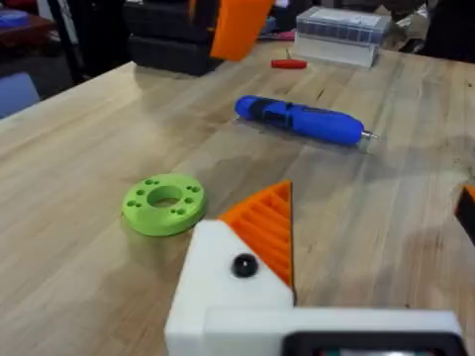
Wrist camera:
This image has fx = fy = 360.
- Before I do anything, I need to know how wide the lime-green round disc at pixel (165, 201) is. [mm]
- 87 mm
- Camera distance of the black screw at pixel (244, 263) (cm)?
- 13.3 cm
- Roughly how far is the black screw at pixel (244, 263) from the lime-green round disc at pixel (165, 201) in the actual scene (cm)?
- 31.4 cm
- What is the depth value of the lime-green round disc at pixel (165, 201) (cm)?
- 41.9 cm
